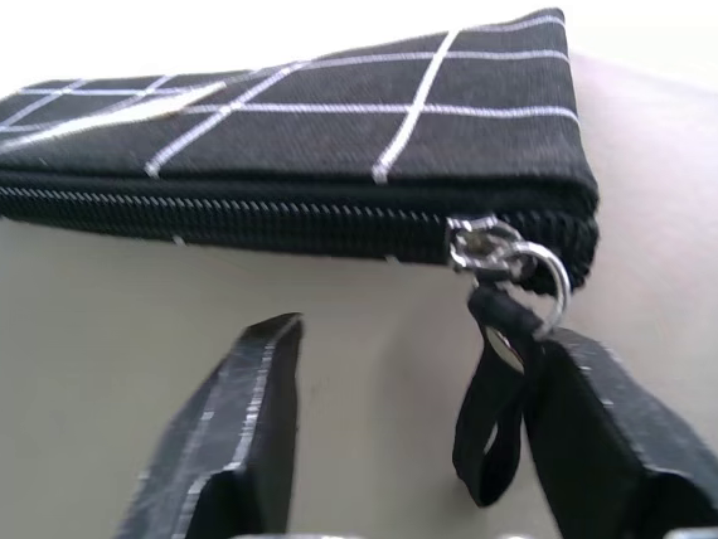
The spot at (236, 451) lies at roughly 58 mm from the camera.
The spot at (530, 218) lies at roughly 76 mm from the camera.
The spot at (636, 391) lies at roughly 67 mm from the camera.
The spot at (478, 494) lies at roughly 94 mm from the camera.
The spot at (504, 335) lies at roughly 82 mm from the camera.
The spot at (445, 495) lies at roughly 95 mm from the camera.
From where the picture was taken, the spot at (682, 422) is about 63 mm away.
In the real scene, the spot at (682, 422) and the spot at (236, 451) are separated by 57 mm, point to point.
